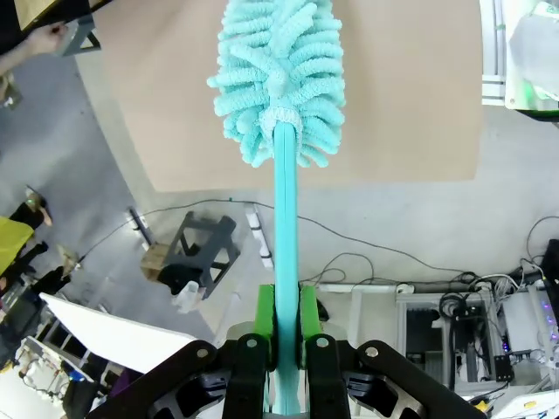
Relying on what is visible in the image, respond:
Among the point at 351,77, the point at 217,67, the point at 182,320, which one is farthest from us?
the point at 182,320

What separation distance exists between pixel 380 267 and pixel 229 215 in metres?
0.95

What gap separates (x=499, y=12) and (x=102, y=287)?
3578 mm

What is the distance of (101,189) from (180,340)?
1394mm

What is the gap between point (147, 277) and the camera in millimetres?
2147

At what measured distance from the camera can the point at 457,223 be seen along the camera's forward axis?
1.47 m

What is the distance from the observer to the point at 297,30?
0.15 meters

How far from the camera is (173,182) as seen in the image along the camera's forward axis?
598 mm

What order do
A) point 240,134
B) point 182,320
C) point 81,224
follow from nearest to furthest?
point 240,134, point 81,224, point 182,320

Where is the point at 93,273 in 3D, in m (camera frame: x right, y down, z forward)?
(-1.908, 0.588, 2.763)

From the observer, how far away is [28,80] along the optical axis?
4.853ft

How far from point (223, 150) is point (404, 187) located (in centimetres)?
113.7

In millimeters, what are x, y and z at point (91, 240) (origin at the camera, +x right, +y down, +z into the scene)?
(-1664, 218, 2394)

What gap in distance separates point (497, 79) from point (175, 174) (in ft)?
2.08

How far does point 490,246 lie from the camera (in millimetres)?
1489

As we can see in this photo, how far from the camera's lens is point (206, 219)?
1.95 m

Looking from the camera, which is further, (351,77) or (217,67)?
(217,67)

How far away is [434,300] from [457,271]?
0.23 m

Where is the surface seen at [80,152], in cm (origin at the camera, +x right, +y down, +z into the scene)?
(-134.4, -41.7, 177.6)

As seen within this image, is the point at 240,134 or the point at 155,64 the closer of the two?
the point at 240,134

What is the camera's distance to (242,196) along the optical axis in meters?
1.76

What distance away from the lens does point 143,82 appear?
0.48 m

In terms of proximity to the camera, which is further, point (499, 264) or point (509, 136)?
point (499, 264)
